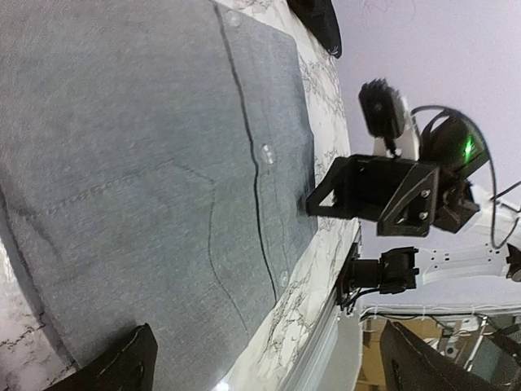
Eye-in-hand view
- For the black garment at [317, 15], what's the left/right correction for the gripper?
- right: 0.080 m
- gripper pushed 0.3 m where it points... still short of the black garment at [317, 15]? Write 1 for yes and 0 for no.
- 1
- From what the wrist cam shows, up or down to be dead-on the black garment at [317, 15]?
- up
